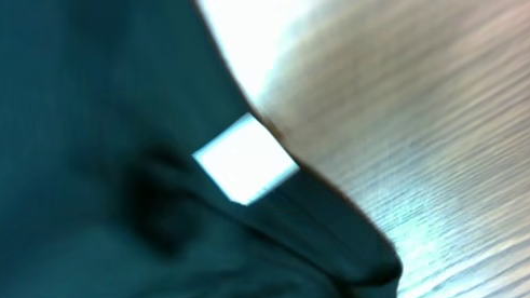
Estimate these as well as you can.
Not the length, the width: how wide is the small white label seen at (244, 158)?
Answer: 3.3 centimetres
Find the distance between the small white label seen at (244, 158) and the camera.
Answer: 15.0 centimetres
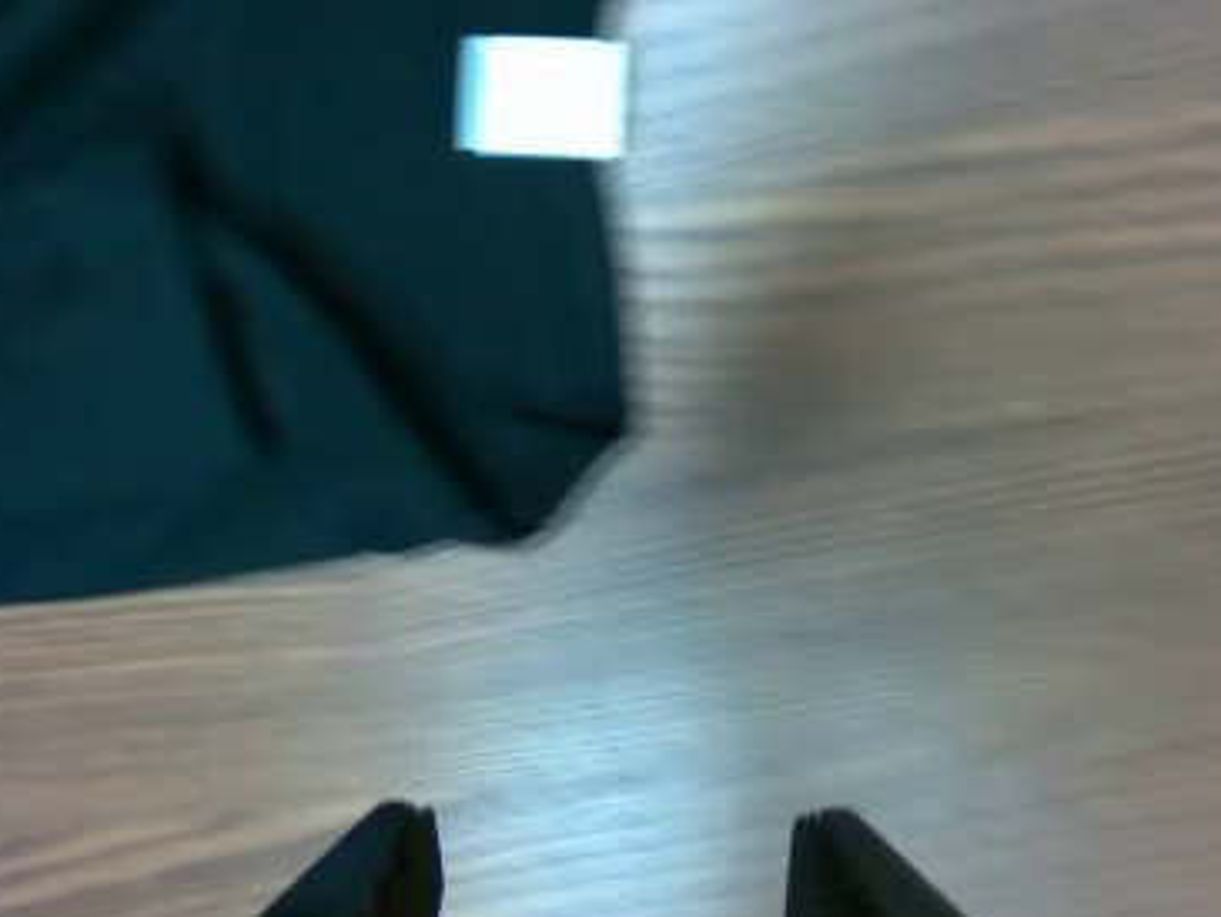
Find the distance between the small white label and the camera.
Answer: 26.6 centimetres
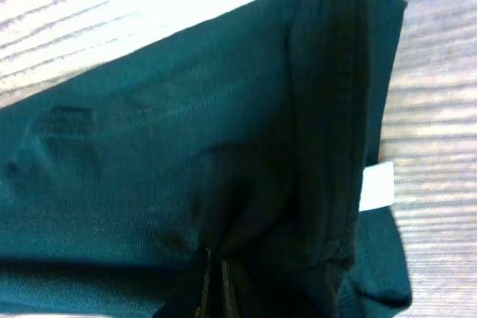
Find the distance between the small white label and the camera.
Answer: 15.9 centimetres
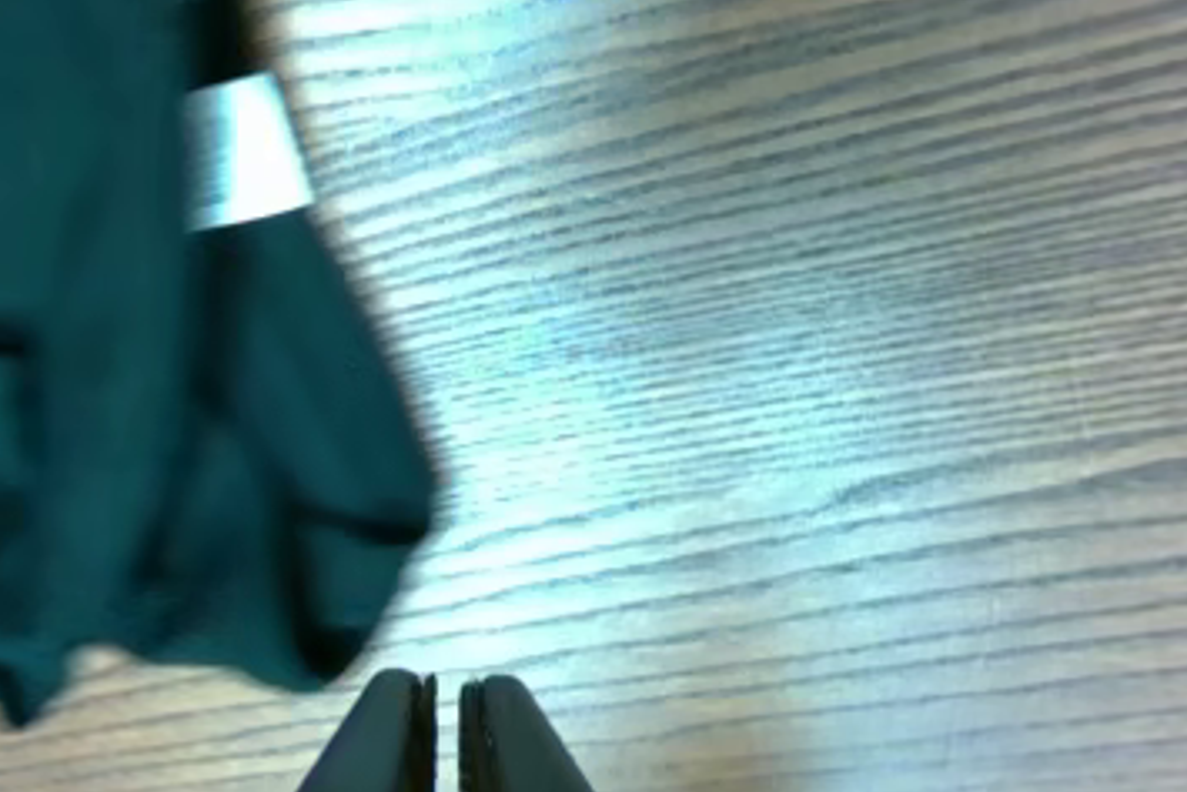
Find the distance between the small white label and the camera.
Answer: 20.6 centimetres
